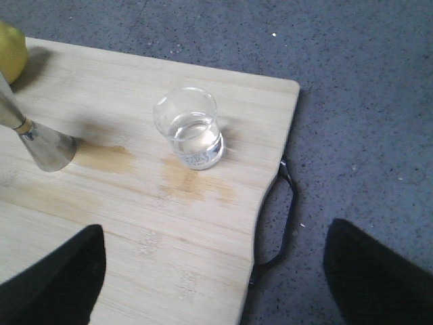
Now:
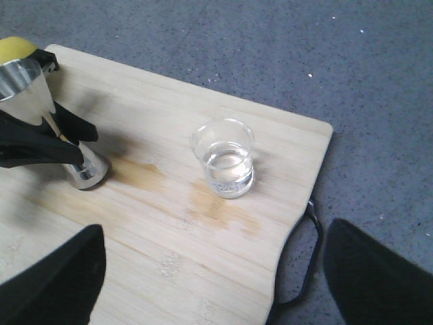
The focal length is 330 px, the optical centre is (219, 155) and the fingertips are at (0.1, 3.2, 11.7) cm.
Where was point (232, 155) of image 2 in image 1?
[199, 126]
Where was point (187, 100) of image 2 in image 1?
[149, 75]
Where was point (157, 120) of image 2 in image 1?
[120, 99]
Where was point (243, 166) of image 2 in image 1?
[211, 134]
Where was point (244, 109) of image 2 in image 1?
[208, 77]
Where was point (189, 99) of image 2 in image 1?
[151, 74]
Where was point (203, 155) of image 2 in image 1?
[169, 129]
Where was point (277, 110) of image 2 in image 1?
[242, 74]
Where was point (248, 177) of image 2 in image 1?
[217, 145]
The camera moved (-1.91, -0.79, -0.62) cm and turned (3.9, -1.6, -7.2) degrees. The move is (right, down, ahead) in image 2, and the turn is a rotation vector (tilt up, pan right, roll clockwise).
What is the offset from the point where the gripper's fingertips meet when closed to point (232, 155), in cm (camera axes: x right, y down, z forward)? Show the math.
Same point in image 1: (199, 126)
Lens distortion: small
Corrected for the turn = (199, 126) rotated by (-3.9, 1.6, 7.2) degrees = (211, 147)
Shift in x = 211 − 232 = -21 px
Pixels from centre = 211 − 219 = -8 px
Depth = (focal length × move right − pixels from centre × move ahead) / shift = (330 × (-1.91) − (-8) × (-0.62)) / (-21) = (-630.3 − 4.96) / (-21) = -635.26 / (-21) = 30.3 cm
Right of the camera = (x − centre x) × depth / focal length = (232 − 219) × 30.3 / 330 = 1.2 cm
Down from the camera = (y − centre y) × depth / focal length = (155 − 155) × 30.3 / 330 = 0.0 cm
Offset = (right, down, depth) − fingertips = (1.2, 0.0, 30.3) − (0.1, 3.2, 11.7) = (1.1, -3.2, 18.6) cm
If I closed now, would that point be between the fingertips? no
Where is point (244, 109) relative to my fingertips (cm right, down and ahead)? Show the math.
Same point in image 1: (208, 77)
Lens distortion: small
Corrected for the turn = (208, 77) rotated by (-3.9, 1.6, 7.2) degrees = (226, 100)
Shift in x = 226 − 244 = -18 px
Pixels from centre = 226 − 219 = 7 px
Depth = (focal length × move right − pixels from centre × move ahead) / shift = (330 × (-1.91) − 7 × (-0.62)) / (-18) = (-630.3 − (-4.34)) / (-18) = -625.96 / (-18) = 34.8 cm
Right of the camera = (x − centre x) × depth / focal length = (244 − 219) × 34.8 / 330 = 2.6 cm
Down from the camera = (y − centre y) × depth / focal length = (109 − 155) × 34.8 / 330 = -4.9 cm
Offset = (right, down, depth) − fingertips = (2.6, -4.9, 34.8) − (0.1, 3.2, 11.7) = (2.5, -8.1, 23.1) cm
If I closed now, would that point be between the fingertips? no
